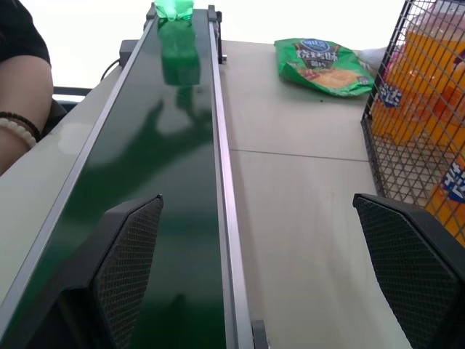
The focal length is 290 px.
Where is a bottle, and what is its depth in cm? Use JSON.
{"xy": [173, 10], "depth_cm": 45.9}
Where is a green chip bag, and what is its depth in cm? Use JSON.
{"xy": [323, 65], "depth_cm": 45.3}
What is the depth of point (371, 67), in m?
0.45
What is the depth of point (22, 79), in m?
0.44
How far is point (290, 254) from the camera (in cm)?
22.3
